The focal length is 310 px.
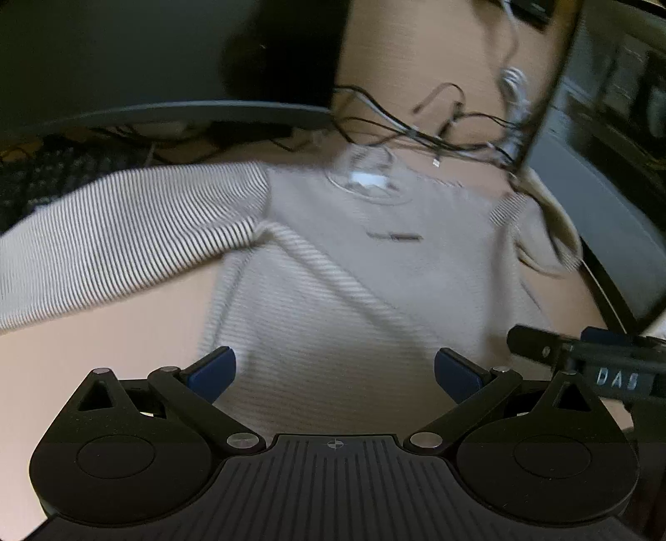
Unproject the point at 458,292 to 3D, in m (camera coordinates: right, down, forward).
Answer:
(0.109, 0.015, 0.253)

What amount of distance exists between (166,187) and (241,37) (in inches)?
5.63

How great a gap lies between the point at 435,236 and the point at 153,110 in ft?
0.966

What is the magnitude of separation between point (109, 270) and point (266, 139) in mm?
280

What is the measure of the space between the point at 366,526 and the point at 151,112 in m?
0.303

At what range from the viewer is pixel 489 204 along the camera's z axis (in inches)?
14.07

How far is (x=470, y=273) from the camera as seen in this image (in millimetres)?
272

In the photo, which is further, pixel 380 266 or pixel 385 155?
pixel 385 155

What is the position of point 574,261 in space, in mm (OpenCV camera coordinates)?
(302, -16, 304)

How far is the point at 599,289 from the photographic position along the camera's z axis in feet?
0.989

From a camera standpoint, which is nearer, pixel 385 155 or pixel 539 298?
pixel 539 298

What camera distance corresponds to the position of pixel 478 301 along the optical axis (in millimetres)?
251

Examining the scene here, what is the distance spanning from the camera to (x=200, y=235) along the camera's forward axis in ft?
0.731

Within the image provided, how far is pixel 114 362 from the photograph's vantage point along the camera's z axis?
0.543 ft

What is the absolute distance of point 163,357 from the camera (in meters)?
0.178

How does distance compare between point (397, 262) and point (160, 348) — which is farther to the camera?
point (397, 262)

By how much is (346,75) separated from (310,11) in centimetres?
23.3

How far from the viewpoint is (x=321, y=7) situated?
0.577 feet

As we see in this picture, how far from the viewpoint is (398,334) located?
0.206 meters

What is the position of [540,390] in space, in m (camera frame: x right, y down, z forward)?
(0.066, 0.037, 0.078)

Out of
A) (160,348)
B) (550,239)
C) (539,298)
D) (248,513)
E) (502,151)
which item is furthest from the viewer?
(502,151)

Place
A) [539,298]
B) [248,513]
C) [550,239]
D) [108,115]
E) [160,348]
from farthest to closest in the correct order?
[550,239] > [539,298] > [108,115] > [160,348] > [248,513]

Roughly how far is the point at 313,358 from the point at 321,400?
0.094 feet
